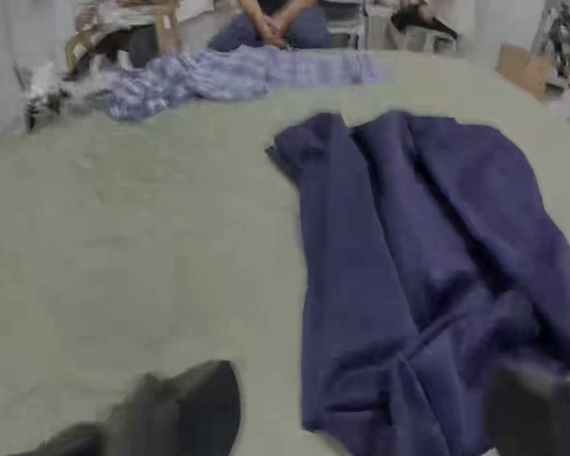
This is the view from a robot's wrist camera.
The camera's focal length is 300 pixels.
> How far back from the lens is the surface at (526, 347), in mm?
Estimated at 184 mm.
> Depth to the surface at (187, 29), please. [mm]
Estimated at 5151 mm.
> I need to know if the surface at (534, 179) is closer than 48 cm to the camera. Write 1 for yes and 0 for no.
1
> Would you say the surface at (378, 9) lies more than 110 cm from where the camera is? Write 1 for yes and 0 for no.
1
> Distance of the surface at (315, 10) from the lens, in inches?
Looks like 44.1 in.
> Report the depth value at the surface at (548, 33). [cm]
211.3 cm from the camera.
